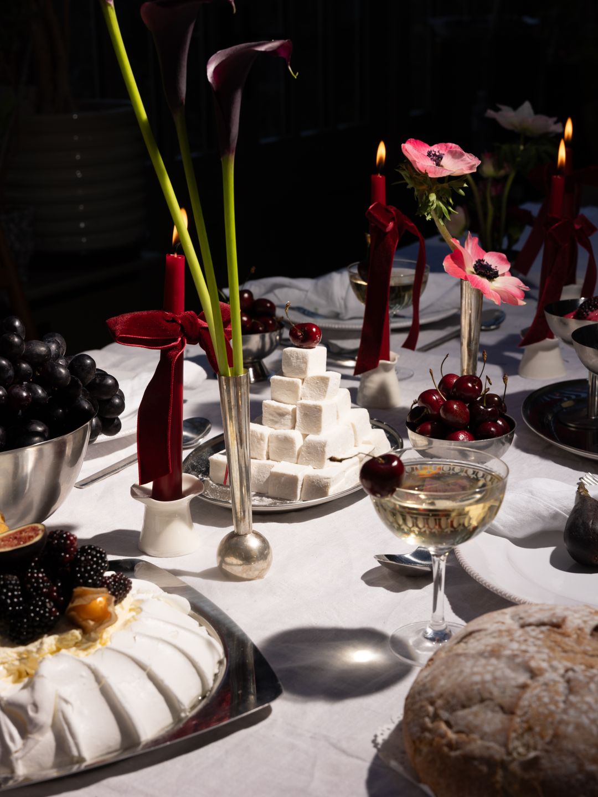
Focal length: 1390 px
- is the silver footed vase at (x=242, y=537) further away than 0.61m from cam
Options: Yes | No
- Yes
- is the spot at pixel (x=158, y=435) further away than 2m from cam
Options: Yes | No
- No
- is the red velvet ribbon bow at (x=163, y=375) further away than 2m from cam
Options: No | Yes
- No
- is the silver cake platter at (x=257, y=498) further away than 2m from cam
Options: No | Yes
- No
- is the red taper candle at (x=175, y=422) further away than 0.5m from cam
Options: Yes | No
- Yes
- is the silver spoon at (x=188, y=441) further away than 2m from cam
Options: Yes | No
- No
